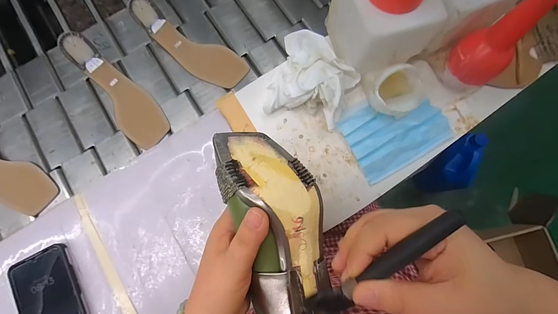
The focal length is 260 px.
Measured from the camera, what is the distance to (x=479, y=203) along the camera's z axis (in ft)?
3.273

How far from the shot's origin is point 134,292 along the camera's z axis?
0.352 metres

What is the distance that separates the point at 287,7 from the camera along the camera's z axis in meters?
0.509

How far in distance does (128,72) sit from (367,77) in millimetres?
427

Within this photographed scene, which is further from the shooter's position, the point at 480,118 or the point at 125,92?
the point at 125,92

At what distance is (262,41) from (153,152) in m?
0.284

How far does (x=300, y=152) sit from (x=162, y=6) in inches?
16.12

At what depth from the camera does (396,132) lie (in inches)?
14.94

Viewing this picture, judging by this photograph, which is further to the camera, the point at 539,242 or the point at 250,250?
the point at 539,242

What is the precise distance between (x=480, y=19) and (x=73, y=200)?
625 millimetres

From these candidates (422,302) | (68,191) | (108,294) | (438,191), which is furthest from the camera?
(438,191)

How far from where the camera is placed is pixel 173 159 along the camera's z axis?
398mm

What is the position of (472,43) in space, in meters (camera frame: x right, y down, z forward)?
(0.258, -0.152, 0.343)

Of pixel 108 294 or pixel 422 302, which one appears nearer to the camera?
pixel 422 302

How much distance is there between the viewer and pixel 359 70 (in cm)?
37.6

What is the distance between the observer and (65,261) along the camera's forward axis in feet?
1.182

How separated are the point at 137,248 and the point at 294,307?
0.264 m

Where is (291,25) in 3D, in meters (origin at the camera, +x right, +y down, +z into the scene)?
(0.024, -0.255, 0.497)

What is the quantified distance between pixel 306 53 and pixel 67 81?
0.444m

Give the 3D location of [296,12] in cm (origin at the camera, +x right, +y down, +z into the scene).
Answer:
(3.4, -28.6, 50.7)

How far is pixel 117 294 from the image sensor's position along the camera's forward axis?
1.166 feet

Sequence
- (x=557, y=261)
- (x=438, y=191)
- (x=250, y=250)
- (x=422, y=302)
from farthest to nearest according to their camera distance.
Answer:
(x=438, y=191), (x=557, y=261), (x=250, y=250), (x=422, y=302)

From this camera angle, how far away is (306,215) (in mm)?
225
